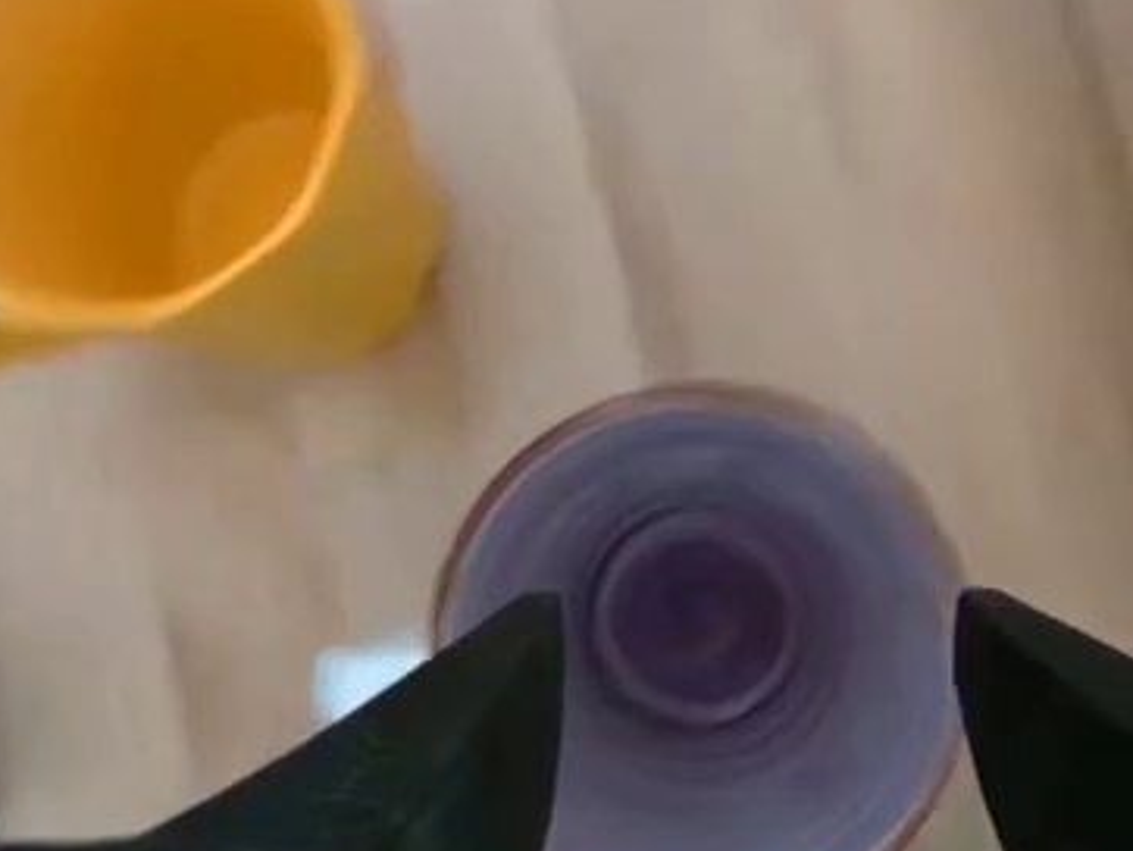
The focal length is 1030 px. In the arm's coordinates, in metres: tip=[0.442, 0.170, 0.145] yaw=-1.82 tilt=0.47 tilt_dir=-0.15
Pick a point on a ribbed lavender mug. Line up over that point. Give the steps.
Ribbed lavender mug: pixel (727, 536)
Going straight down, the gripper lands at: (759, 611)
Error right in the picture ~ -0.005 m
Error up in the picture ~ 0.012 m
Picture right, in the arm's axes = (cos(yaw), sin(yaw)) = (cos(-1.82), sin(-1.82)) = (-0.247, -0.969)
Picture up, in the arm's axes = (-sin(yaw), cos(yaw)) = (0.969, -0.247)
Move = error right * picture right + error up * picture up = -0.005 * (-0.247, -0.969) + 0.012 * (0.969, -0.247) = (0.013, 0.002) m
New position = tip + move = (0.442, 0.170) + (0.013, 0.002) = (0.455, 0.172) m
Distance to move = sqrt(0.013**2 + 0.002**2) = 0.013 m
Already lined up (within 0.02 m)? 0.013 < 0.02, so yes
